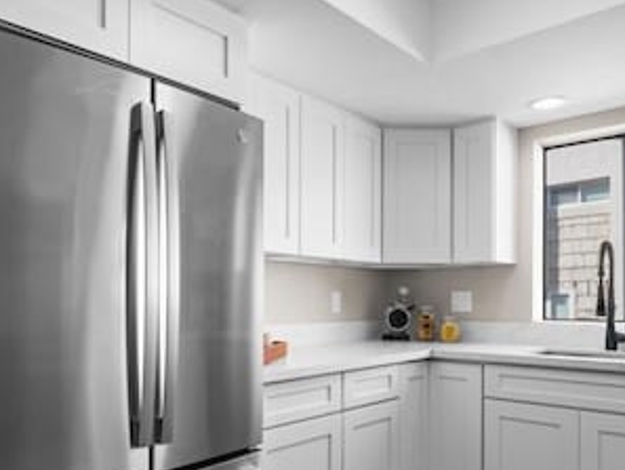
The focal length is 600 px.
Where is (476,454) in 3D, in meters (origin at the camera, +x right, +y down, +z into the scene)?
(0.80, 1.08, 2.88)

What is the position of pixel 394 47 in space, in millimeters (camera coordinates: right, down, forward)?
(317, -732, 2478)

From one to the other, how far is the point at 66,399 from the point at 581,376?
7.10ft

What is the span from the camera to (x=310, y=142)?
301cm

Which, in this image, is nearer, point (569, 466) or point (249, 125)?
point (249, 125)

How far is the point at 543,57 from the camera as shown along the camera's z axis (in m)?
2.62

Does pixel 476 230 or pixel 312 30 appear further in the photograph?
pixel 476 230

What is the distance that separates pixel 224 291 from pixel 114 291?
390 mm

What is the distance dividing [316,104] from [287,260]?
800 millimetres

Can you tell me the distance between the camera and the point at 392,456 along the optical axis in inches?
109

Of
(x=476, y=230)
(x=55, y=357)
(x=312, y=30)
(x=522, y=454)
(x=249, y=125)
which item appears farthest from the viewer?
(x=476, y=230)

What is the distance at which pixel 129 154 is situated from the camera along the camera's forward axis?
5.16 feet

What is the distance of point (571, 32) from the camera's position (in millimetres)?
2379

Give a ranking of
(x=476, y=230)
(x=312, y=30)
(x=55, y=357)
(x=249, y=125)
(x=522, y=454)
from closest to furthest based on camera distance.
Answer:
1. (x=55, y=357)
2. (x=249, y=125)
3. (x=312, y=30)
4. (x=522, y=454)
5. (x=476, y=230)

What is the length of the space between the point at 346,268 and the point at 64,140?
2351 millimetres

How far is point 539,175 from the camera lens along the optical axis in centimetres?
369

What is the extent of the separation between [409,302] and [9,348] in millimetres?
2938

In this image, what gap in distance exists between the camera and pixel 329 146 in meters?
3.15

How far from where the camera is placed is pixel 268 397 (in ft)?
6.98

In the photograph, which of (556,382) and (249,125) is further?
(556,382)

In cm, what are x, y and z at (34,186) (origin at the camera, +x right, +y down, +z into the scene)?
(-66, -11, 139)

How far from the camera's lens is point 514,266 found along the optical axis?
3609 millimetres

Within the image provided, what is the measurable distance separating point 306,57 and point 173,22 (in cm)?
78
